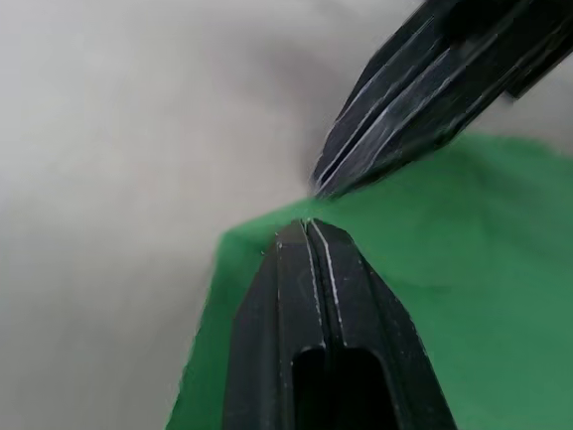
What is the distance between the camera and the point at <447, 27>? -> 10.4 cm from the camera.
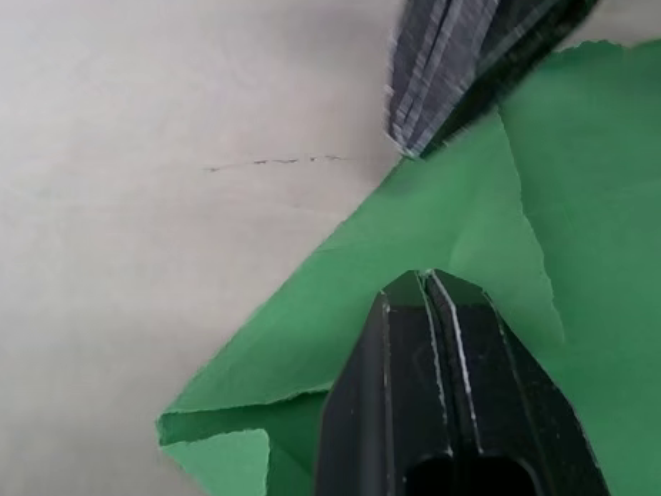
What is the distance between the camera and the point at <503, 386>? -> 6.3 cm from the camera.
